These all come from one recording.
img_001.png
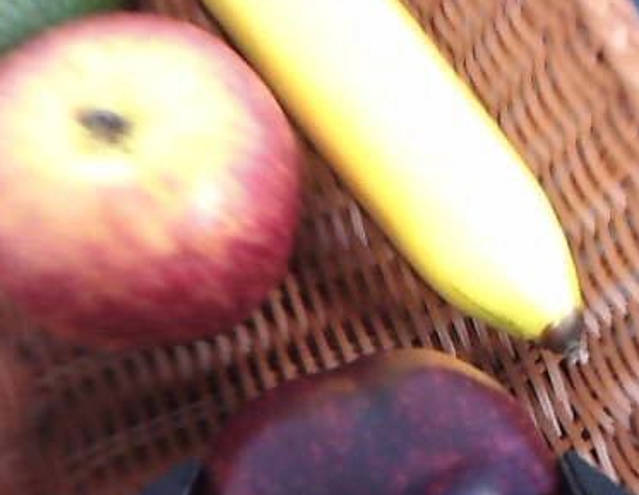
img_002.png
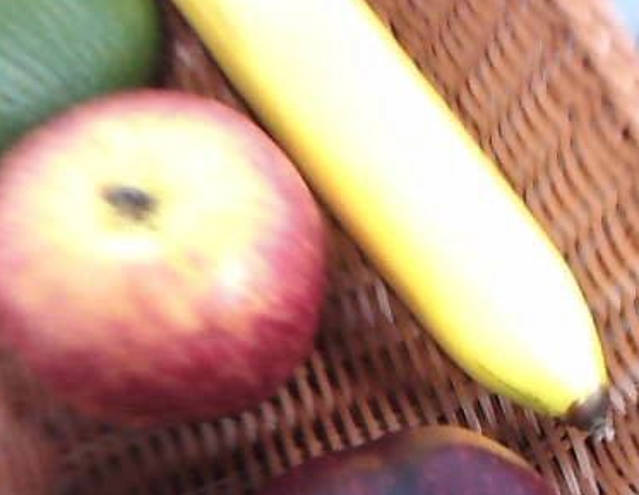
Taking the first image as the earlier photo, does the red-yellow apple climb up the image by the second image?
no

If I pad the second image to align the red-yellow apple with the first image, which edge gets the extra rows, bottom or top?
bottom

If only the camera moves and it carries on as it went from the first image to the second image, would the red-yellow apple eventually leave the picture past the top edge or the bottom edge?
the bottom edge

